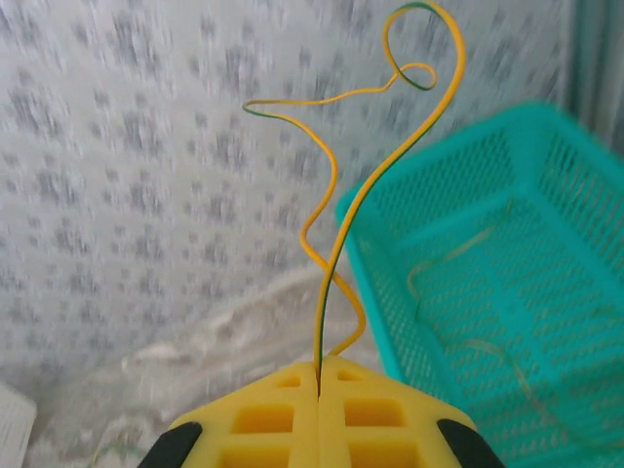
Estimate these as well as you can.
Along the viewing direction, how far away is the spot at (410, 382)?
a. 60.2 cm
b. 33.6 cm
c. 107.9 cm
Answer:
b
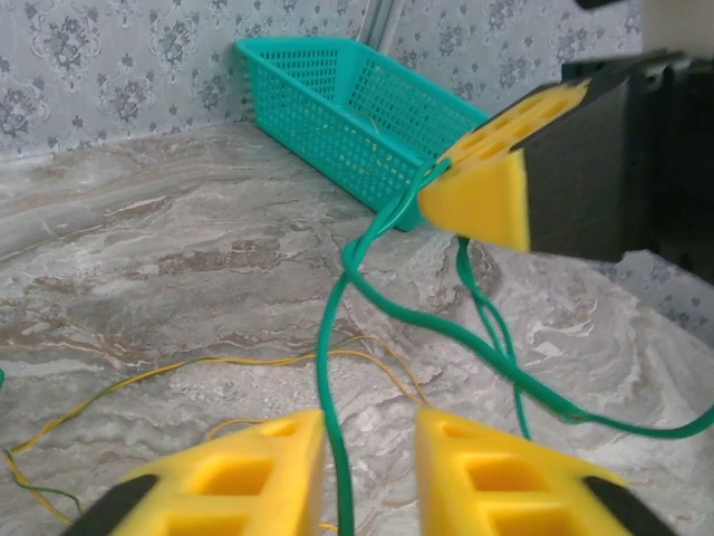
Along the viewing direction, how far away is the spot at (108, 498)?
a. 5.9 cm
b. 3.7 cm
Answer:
a
